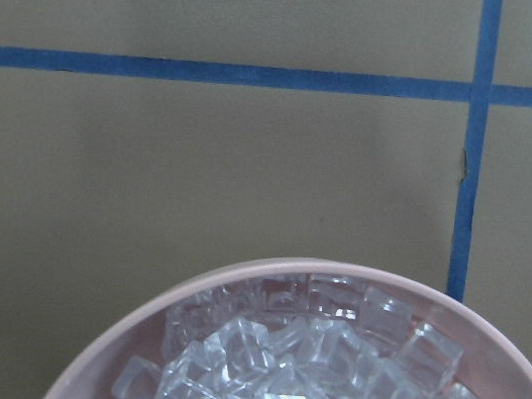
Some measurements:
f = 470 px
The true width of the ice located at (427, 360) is 2.5 centimeters.
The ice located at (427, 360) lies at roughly 19.6 centimeters from the camera.
